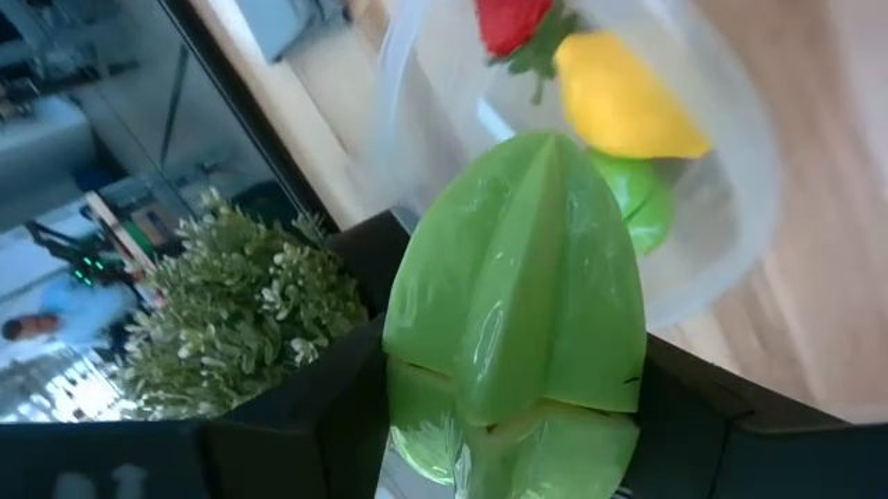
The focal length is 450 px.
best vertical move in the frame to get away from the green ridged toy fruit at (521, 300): down
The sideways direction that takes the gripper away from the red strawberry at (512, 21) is left.
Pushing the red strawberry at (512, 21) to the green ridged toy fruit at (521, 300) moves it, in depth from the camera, closer
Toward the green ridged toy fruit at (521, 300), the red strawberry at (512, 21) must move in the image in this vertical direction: down.
